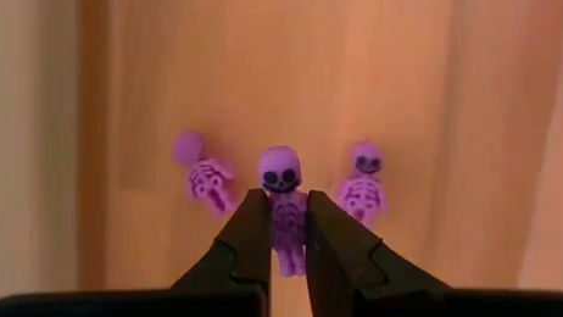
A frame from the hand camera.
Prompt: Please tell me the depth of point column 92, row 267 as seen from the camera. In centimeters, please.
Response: 16.5 cm

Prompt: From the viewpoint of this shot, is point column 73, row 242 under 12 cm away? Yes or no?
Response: no

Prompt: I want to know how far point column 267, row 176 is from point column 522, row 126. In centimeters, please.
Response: 10.3 cm

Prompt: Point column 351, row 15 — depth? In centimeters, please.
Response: 14.5 cm

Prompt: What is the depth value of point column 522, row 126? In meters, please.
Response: 0.149 m

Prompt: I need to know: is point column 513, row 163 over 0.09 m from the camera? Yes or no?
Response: yes

